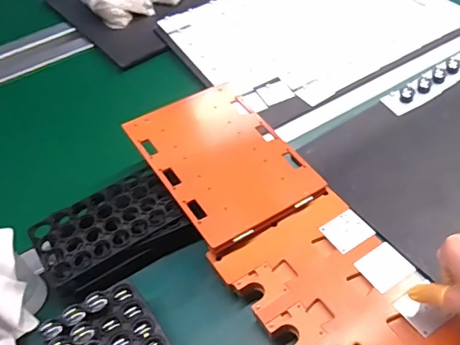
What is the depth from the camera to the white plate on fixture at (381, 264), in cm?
47.6
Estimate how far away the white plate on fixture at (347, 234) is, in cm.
50.9
